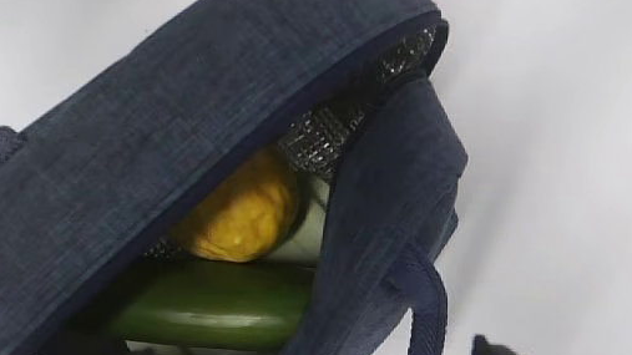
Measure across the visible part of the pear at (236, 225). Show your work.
True span ≈ 6.0 cm
Endpoints: (202, 257), (296, 172)
Apparent span = √((296 - 202)² + (257 - 172)²) = 127 px
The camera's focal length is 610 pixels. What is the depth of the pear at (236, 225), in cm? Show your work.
Depth = focal length × true span / apparent span = 610 × 6.0 / 127 = 28.8 cm
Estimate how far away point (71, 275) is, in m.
0.211
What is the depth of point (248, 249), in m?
0.279
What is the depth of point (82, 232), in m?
0.207
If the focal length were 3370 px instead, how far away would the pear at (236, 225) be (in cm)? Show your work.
Depth = focal length × true span / apparent span = 3370 × 6.0 / 127 = 159.2 cm
